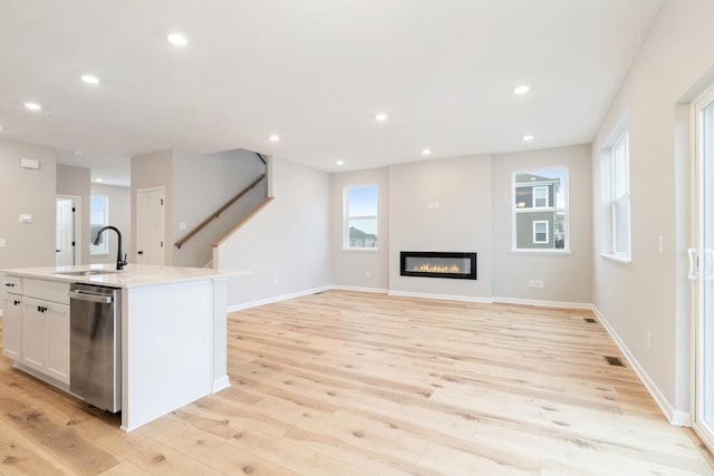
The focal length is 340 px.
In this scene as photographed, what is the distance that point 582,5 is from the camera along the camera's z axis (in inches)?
87.0

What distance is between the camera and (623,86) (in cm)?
328

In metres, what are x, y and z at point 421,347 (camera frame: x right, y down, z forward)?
(0.69, 1.18, 3.67)

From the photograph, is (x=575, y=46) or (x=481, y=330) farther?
(x=481, y=330)

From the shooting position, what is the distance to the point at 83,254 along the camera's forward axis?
7660 mm

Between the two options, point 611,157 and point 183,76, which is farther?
point 611,157

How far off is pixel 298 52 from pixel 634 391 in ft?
12.1

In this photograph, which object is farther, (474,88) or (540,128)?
(540,128)

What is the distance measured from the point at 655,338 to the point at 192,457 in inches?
123

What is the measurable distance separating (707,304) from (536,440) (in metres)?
1.24

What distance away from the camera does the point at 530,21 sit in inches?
93.4

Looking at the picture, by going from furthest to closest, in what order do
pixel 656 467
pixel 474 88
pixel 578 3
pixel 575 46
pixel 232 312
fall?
pixel 232 312, pixel 474 88, pixel 575 46, pixel 578 3, pixel 656 467

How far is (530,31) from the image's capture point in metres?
2.49

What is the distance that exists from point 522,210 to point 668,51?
4.13 metres

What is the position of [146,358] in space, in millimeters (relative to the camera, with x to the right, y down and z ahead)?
(-1325, 759, 2146)

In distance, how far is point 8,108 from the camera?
384 cm

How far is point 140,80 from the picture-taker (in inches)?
125

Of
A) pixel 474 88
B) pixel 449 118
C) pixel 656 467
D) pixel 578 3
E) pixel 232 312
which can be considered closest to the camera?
pixel 656 467

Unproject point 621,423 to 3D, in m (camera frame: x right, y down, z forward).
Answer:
(1.66, 1.16, 2.13)

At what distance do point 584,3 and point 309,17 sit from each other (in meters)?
1.79

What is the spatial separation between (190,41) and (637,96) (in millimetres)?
3605

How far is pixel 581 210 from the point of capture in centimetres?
559

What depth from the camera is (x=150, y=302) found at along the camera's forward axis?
217cm
